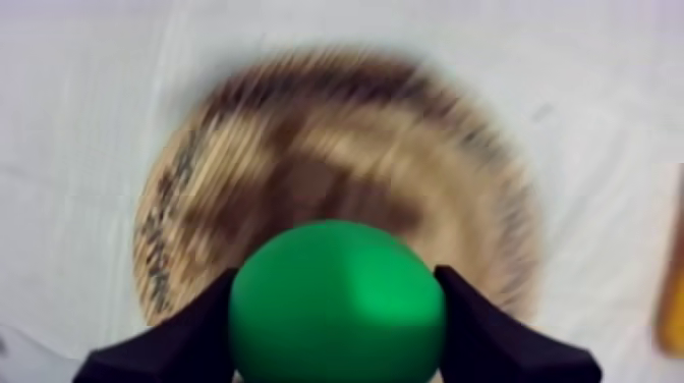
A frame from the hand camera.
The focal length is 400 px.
### Need depth of the spot at pixel (267, 158) from the camera.
A: 143 mm
B: 275 mm
B

### Along the viewing direction, how far away is the board at (305, 194)?
A: 278 mm
B: 390 mm
C: 546 mm
D: 198 mm
A

### The board at (305, 194) to the spot at pixel (586, 107), how far?
A: 232 mm
B: 333 mm
C: 688 mm
D: 479 mm
A

### What's the camera's distance to the spot at pixel (635, 193)?
A: 763 mm
B: 278 mm
C: 389 mm
D: 545 mm
B

### How far apart are the spot at pixel (635, 193) and the spot at pixel (46, 150) in real space, point to point?
A: 881 mm
B: 523 mm
B

### is the camera less than 600 mm away from the spot at pixel (46, 150)
A: Yes
B: No
A

